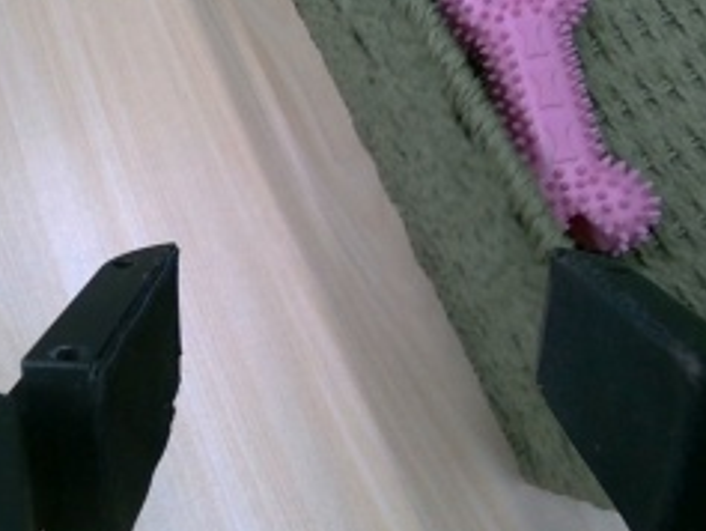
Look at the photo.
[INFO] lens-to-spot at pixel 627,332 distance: 0.082 m
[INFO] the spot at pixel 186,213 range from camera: 0.261 m
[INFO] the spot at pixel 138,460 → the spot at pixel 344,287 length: 0.175 m
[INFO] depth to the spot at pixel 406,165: 0.217 m
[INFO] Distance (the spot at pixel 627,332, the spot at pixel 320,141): 0.198 m
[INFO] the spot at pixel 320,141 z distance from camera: 0.265 m
